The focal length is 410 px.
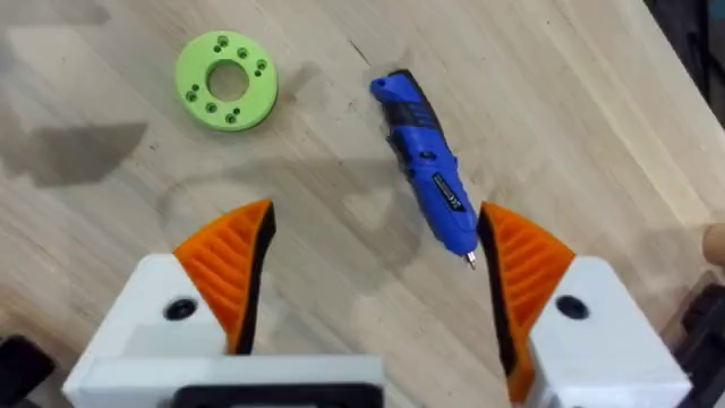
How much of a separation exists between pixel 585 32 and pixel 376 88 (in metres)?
0.281

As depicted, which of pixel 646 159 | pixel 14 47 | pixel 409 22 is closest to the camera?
pixel 14 47

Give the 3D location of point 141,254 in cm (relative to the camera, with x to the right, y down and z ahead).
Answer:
(-21.5, 5.4, 39.3)

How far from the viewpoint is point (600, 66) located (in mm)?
509

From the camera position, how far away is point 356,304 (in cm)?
45.5

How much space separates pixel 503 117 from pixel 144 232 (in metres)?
0.400

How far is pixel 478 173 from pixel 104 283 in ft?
1.312

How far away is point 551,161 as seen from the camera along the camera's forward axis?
0.503 meters

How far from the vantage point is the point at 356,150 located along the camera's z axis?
17.24 inches

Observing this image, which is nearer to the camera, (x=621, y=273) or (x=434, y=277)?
(x=434, y=277)

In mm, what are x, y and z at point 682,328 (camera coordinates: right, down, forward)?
(449, 186, 590)

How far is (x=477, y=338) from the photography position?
50.0 centimetres

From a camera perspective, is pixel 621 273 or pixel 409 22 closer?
pixel 409 22

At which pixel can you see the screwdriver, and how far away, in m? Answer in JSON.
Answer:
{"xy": [427, 173], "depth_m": 0.384}

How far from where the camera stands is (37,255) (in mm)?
370

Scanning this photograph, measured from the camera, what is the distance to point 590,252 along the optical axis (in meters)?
0.533

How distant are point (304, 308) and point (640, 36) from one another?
52.8 cm

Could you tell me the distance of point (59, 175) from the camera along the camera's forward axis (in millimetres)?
368
